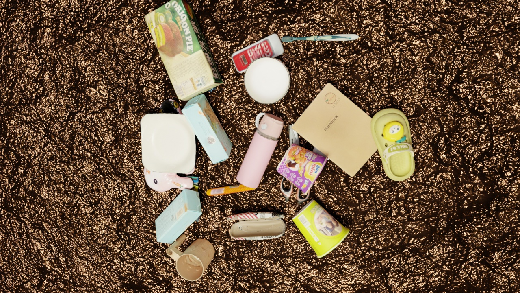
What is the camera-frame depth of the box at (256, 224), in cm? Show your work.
Edges: (230, 227), (285, 224)
Actual size across the line of sight ~ 15.4 cm
Apparent size = sqrt((285 - 230)**2 + (227 - 224)**2) = 55 px
Focal length ~ 370 px
Distance from the camera = focal length * actual size / apparent size = 370 * 15.4 / 55 = 103.6 cm
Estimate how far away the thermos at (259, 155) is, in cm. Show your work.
Edges: (272, 114), (247, 187)
Actual size across the line of sight ~ 20.7 cm
Apparent size = sqrt((272 - 247)**2 + (187 - 114)**2) = 77 px
Distance from the camera = focal length * actual size / apparent size = 370 * 20.7 / 77 = 99.5 cm
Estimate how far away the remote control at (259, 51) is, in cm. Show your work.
Edges: (234, 64), (281, 42)
Actual size across the line of sight ~ 13.6 cm
Apparent size = sqrt((281 - 234)**2 + (64 - 42)**2) = 52 px
Distance from the camera = focal length * actual size / apparent size = 370 * 13.6 / 52 = 96.8 cm
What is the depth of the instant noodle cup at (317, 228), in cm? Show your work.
Edges: (299, 210), (336, 247)
Actual size across the line of sight ~ 13.8 cm
Apparent size = sqrt((336 - 299)**2 + (247 - 210)**2) = 52 px
Distance from the camera = focal length * actual size / apparent size = 370 * 13.8 / 52 = 98.2 cm
